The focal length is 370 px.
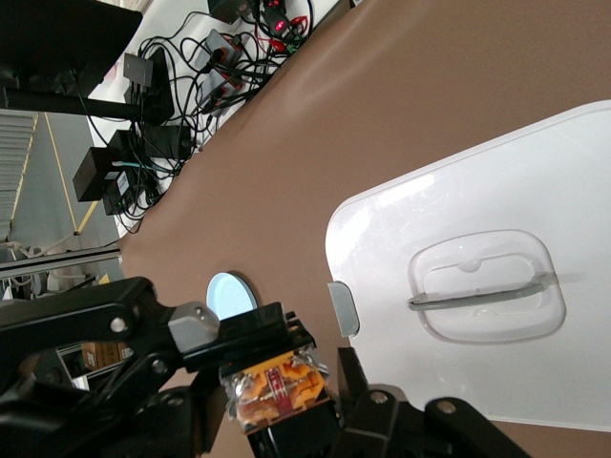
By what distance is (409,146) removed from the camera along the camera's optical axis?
0.516 metres

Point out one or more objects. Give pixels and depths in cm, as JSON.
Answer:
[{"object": "orange switch", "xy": [278, 386], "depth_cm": 12.3}]

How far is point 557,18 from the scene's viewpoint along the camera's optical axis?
0.387 metres

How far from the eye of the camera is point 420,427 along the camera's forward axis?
0.106 metres

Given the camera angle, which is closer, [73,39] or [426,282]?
[426,282]

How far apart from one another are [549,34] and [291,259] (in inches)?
19.72

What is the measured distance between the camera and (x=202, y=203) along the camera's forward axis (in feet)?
2.931

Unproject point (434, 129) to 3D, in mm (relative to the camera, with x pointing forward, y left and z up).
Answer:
(488, -169, 134)

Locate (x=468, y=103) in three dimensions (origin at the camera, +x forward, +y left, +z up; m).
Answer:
(0.456, -0.200, 0.158)

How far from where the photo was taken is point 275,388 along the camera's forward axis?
0.123 metres

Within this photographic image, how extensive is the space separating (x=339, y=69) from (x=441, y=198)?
33.8 cm

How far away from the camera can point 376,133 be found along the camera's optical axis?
1.798 ft

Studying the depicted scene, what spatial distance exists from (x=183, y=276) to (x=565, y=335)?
89.7cm

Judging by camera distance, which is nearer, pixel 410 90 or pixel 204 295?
pixel 410 90

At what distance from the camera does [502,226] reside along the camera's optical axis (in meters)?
0.305

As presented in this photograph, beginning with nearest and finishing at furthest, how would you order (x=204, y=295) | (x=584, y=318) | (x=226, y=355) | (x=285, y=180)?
(x=226, y=355)
(x=584, y=318)
(x=285, y=180)
(x=204, y=295)

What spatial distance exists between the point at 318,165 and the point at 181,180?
1.528ft

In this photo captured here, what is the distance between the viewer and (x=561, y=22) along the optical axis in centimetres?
38.4
